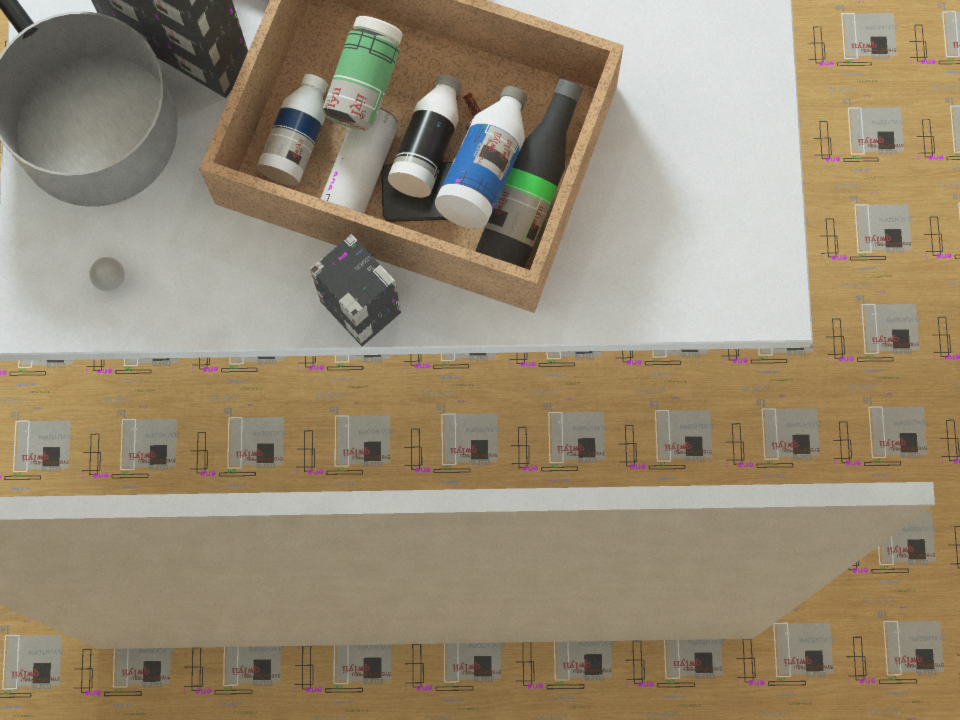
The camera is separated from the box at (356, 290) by 2.00m.
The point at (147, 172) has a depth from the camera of 2.14m.
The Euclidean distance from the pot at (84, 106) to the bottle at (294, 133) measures 0.27m.
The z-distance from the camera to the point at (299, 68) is 2.21m.
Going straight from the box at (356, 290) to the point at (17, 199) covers 0.46m.
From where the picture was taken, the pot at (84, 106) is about 2.19m away.
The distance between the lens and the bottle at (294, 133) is 2.13m.
